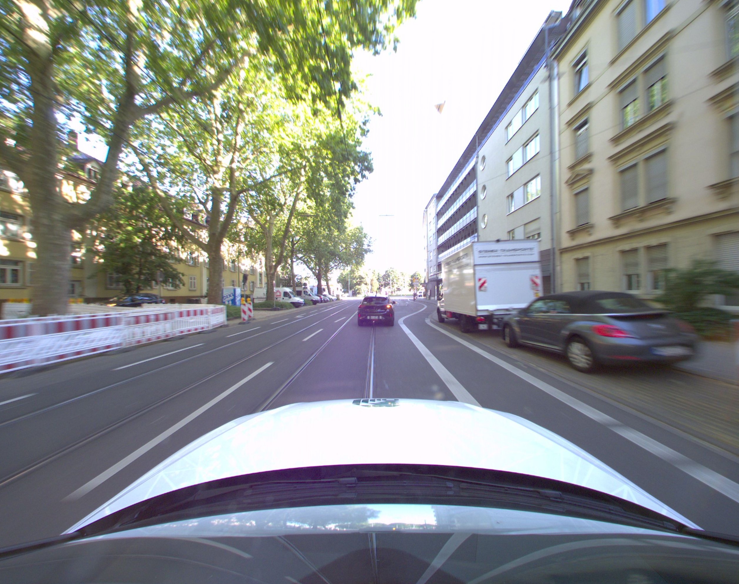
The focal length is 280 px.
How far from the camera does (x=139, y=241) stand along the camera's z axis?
22.3 meters

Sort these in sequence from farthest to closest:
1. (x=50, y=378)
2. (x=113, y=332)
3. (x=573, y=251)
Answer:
(x=573, y=251) → (x=113, y=332) → (x=50, y=378)

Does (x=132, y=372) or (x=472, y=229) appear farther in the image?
(x=472, y=229)

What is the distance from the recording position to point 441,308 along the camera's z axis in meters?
14.6

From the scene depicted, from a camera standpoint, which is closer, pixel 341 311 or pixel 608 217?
pixel 608 217

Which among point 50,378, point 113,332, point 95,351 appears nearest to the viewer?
point 50,378

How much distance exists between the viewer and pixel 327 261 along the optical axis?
47.5m

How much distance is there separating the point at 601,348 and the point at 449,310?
26.3ft

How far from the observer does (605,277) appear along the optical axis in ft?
42.1

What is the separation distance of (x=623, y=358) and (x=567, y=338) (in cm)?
106

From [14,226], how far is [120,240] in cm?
513

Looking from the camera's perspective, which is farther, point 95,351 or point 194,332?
point 194,332

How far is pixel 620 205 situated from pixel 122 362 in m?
18.3

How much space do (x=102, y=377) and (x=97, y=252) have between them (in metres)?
21.5

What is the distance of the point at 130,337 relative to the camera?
8.55m

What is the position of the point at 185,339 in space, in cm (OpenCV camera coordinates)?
(-665, 171, 1036)

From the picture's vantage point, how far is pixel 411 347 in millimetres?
8027

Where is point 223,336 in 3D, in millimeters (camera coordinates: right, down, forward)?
(-5543, 1662, 10888)

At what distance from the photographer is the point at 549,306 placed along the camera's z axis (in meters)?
6.30

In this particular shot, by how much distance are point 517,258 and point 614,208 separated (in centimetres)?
708

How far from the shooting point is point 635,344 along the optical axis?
461cm

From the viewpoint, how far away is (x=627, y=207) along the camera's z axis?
1179 centimetres

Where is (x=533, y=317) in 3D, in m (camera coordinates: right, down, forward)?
(3.92, 0.60, 6.74)
